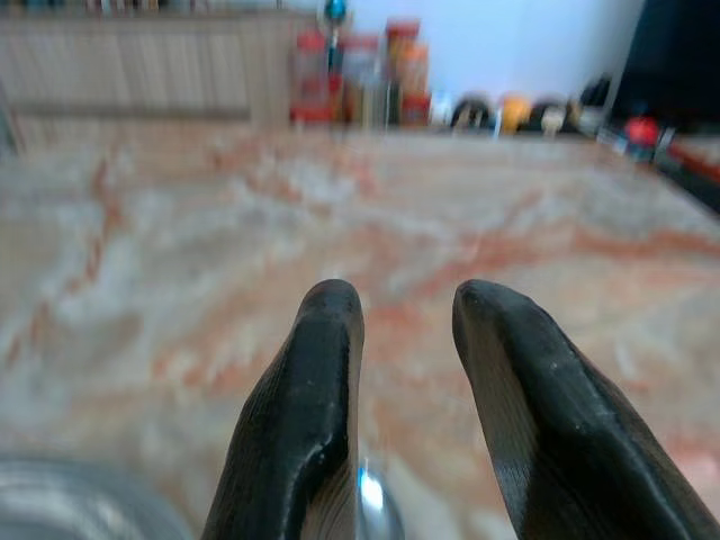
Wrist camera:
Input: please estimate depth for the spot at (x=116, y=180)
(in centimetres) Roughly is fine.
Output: 55 cm.
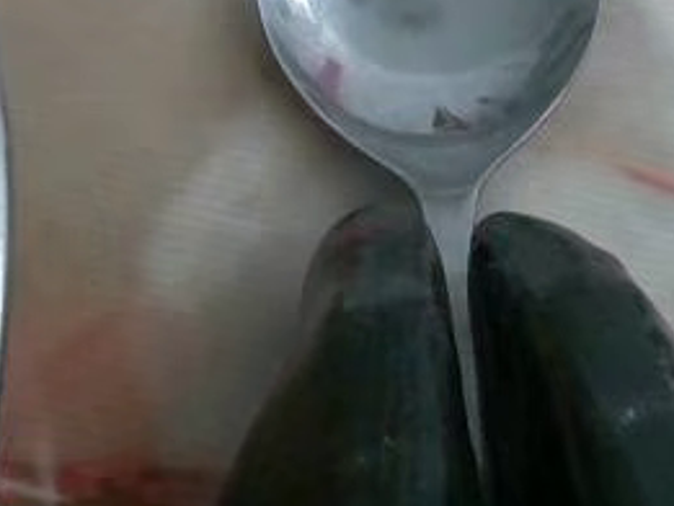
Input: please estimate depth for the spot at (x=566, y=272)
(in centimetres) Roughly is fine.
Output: 9 cm.
